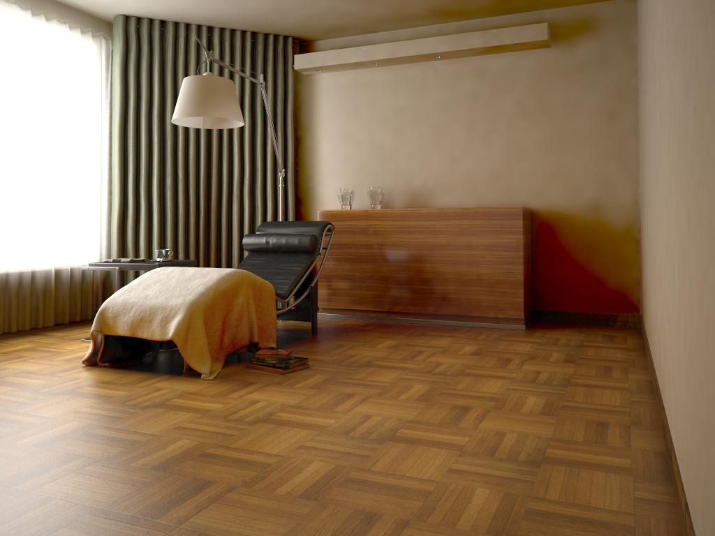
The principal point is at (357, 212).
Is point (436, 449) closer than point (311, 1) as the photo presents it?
Yes

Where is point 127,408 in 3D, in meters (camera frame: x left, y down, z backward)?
(0.95, 0.81, -2.54)

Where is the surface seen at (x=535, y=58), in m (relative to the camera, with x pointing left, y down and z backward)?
(-1.42, -1.22, -4.91)

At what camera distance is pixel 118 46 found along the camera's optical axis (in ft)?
16.3

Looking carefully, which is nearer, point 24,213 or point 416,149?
point 24,213

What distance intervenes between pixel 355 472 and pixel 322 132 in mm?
4084

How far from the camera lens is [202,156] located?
206 inches

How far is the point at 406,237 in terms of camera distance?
4.84 m

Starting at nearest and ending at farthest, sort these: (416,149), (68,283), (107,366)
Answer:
(107,366) → (68,283) → (416,149)

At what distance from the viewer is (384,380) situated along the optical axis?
3017mm

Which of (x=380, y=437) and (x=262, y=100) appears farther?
(x=262, y=100)

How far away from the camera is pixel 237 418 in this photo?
2.41 m

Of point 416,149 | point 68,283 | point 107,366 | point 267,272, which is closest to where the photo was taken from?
point 107,366

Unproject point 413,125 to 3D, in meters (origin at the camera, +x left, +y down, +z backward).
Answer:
(-0.48, -0.74, -5.30)

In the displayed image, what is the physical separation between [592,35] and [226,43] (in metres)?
3.00

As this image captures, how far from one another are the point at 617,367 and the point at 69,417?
105 inches

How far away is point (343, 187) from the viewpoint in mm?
5553

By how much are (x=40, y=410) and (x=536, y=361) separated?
2.46 meters

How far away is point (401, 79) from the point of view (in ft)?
17.6

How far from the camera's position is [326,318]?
5083 mm

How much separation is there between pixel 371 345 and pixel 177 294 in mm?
1312

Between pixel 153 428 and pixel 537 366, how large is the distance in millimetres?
2004

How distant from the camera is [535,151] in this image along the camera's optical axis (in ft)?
16.1
